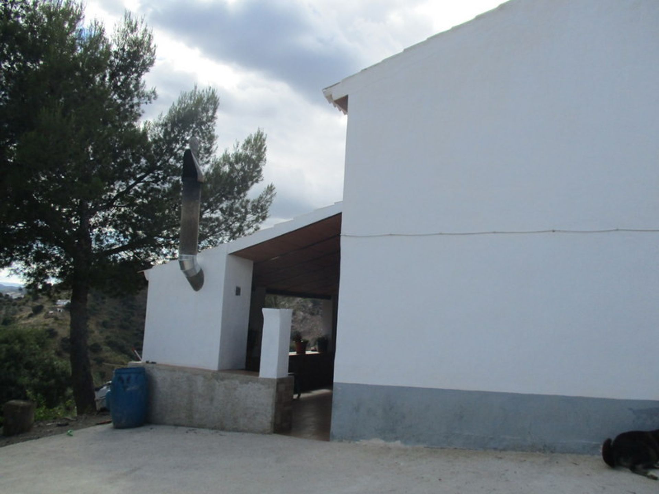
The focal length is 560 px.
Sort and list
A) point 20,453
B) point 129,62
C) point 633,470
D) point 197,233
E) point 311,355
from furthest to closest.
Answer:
point 129,62, point 311,355, point 197,233, point 20,453, point 633,470

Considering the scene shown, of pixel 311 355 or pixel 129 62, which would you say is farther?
pixel 129 62

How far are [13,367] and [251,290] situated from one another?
562 inches

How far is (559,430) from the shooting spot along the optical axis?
6785mm

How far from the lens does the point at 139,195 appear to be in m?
15.2

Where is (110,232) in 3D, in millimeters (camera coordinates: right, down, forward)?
(-5753, -393, 14742)

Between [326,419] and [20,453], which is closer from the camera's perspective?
[20,453]

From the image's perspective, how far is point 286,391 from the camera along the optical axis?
28.0ft

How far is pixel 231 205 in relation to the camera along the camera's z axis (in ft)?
57.9

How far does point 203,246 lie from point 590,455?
12.2m

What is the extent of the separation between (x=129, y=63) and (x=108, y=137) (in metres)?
3.18

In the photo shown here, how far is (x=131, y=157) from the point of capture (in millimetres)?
15125

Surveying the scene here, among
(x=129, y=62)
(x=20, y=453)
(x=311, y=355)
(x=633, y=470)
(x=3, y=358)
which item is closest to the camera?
(x=633, y=470)

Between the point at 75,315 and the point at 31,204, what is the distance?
3273 millimetres

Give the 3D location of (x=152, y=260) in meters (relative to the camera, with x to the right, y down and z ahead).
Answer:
(-4.79, 0.37, 15.20)

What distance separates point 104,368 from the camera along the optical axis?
28.0 m

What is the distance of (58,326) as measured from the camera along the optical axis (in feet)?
104

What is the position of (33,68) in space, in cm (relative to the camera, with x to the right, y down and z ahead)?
(-716, -432, 1359)

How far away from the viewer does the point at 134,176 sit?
1536 centimetres

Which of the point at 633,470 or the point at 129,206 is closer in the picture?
the point at 633,470

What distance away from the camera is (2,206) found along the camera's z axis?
12344 mm

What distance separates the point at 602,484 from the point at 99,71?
14.2m

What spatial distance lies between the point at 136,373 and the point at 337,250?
4.35 meters
